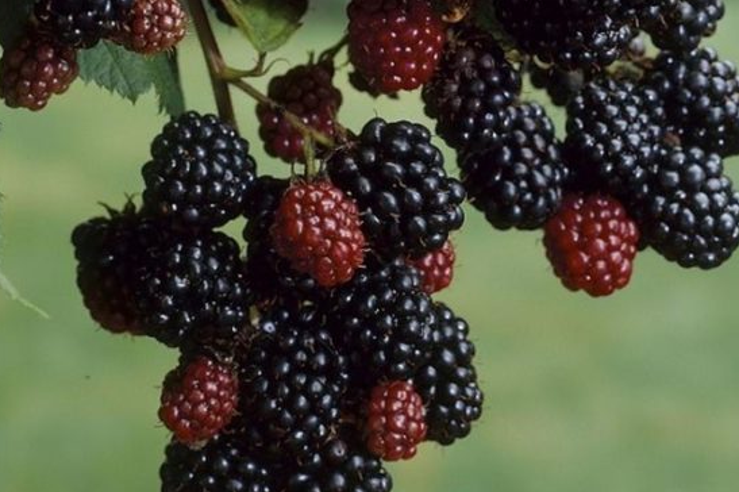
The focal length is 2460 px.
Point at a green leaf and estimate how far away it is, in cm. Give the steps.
Pixel: (134, 75)
Endpoints: (80, 56), (183, 95)
Size in the image = sqrt((183 - 80)^2 + (95 - 56)^2) = 110 px
Actual size: about 2.0 cm
Distance from the camera = focal length * actual size / size in the image = 2460 * 2.0 / 110 = 44.7 cm
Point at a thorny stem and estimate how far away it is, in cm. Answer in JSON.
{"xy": [211, 56], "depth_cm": 43.1}
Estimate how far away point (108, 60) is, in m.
0.438
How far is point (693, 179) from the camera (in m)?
0.433
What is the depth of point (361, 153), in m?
0.414
